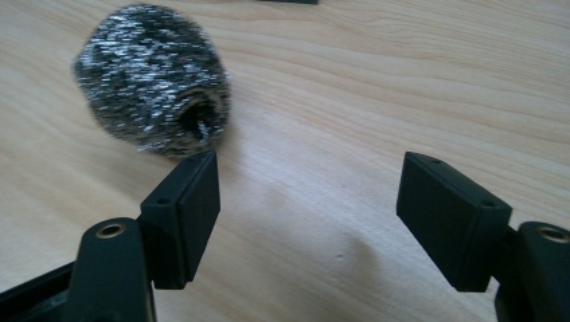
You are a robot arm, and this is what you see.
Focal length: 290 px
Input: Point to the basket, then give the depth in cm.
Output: Not in frame.
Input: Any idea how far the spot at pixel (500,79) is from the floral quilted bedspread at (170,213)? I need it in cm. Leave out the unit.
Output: No floral quilted bedspread in this image.
Input: Can you measure the spot at pixel (448,259) to the spot at pixel (507,247)? I need it in cm. Leave out the unit.
Output: 1.3
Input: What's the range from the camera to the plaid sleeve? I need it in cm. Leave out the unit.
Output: Plaid sleeve not visible.
